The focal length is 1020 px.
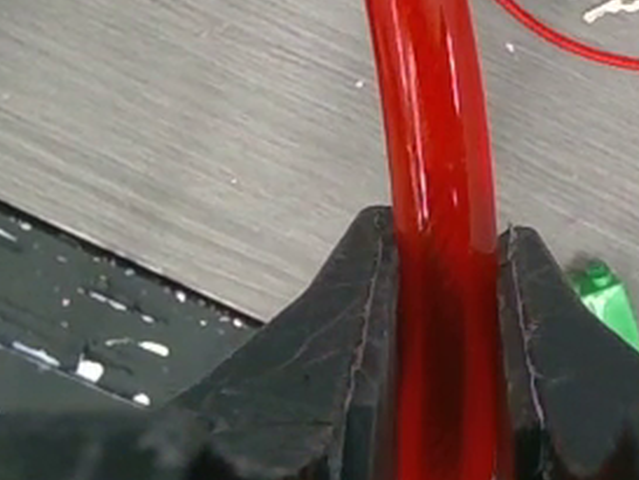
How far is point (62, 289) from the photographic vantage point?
1.729 feet

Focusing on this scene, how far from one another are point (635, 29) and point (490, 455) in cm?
39.1

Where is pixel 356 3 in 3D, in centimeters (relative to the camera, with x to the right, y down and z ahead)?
(1.9, -11.5, 48.5)

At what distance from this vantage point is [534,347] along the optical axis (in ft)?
0.304

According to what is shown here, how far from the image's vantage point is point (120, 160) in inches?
20.12

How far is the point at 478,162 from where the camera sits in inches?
5.02

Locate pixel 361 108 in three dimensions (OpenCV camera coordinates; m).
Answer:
(0.022, -0.065, 0.496)

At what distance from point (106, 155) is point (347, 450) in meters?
0.454

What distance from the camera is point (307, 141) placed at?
50.2cm

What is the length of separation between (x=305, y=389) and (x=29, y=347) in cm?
47.0

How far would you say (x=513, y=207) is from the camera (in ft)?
1.645

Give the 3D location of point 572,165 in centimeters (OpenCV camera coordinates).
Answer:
(12.7, -3.7, 49.4)

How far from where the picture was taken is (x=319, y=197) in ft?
1.666

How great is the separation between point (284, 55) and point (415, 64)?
37.6 cm

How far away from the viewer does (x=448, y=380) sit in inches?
5.12

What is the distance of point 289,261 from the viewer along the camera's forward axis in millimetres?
516

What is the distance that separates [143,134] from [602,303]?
236mm

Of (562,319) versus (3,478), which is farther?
(562,319)

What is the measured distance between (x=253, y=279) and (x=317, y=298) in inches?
16.18
